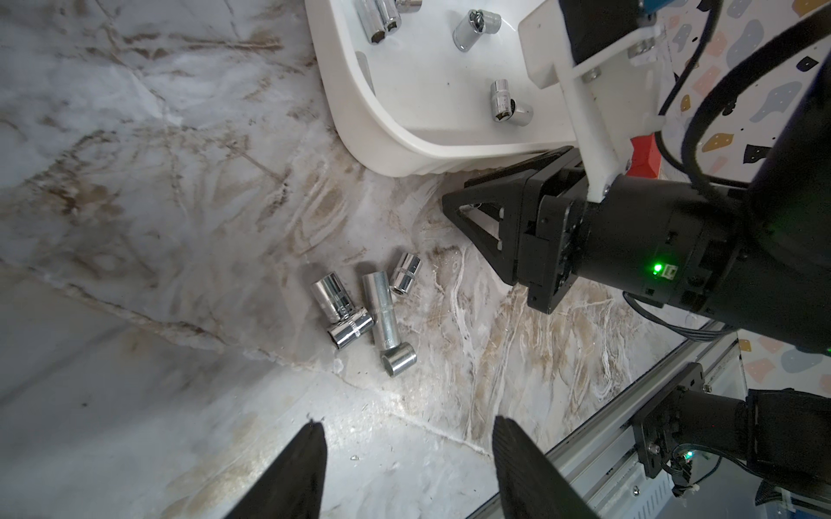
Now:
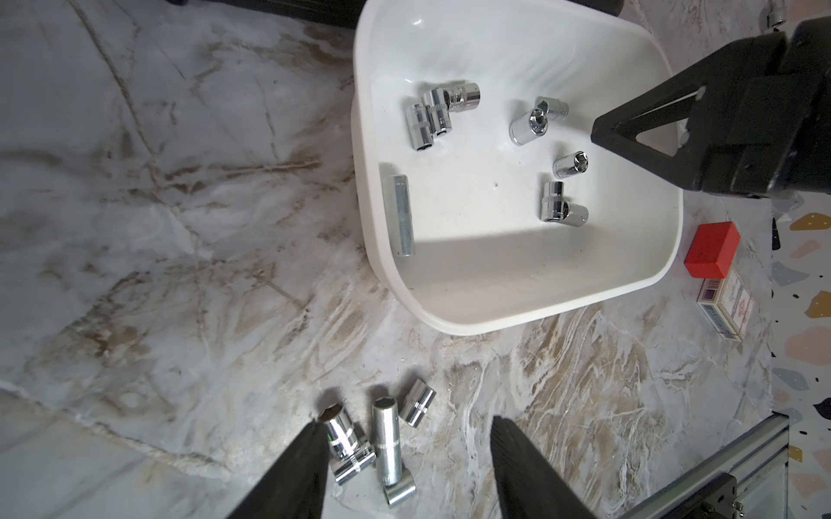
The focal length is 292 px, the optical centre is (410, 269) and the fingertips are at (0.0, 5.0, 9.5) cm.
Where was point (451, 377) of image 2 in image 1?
[434, 260]
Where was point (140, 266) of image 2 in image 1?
[105, 125]
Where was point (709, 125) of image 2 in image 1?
out of view
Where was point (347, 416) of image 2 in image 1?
[339, 280]
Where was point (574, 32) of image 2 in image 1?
out of view
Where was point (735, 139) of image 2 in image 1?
out of view
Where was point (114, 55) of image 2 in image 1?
out of view
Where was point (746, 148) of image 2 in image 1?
out of view
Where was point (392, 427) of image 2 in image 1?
[384, 292]
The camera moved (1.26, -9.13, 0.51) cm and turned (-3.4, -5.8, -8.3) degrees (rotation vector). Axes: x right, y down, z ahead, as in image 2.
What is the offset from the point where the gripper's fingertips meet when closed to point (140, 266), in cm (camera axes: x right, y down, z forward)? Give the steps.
In image 1: (105, 125)
Lens distortion: small
Corrected for the turn = (105, 125) rotated by (3.4, 5.8, 8.3) degrees = (175, 78)
Disparity in y = 78 - 266 = -188 px
Pixels from centre = 78 - 269 = -191 px
Depth = (focal length * move down - pixels from centre * move ahead) / disparity = (292 * (-9.13) - (-191) * 0.51) / (-188) = (-2665.96 - (-97.41)) / (-188) = -2568.55 / (-188) = 13.7 cm
Right of the camera = (x - centre x) * depth / focal length = (140 - 410) * 13.7 / 292 = -12.7 cm
Down from the camera = (y - centre y) * depth / focal length = (266 - 269) * 13.7 / 292 = -0.1 cm
Offset = (right, down, depth) - fingertips = (-12.7, -0.1, 13.7) - (0.0, 5.0, 9.5) = (-12.7, -5.1, 4.2) cm
Between the fingers? no
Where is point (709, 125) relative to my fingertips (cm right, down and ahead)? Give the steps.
In image 1: out of view, so can't triangulate
Depth by eye: about 14.7 cm
Right of the camera: about 15.0 cm
Down from the camera: about -6.8 cm
Offset = (right, down, depth) - fingertips = (15.0, -6.8, 14.7) - (0.0, 5.0, 9.5) = (15.0, -11.8, 5.2) cm
Between the fingers? no
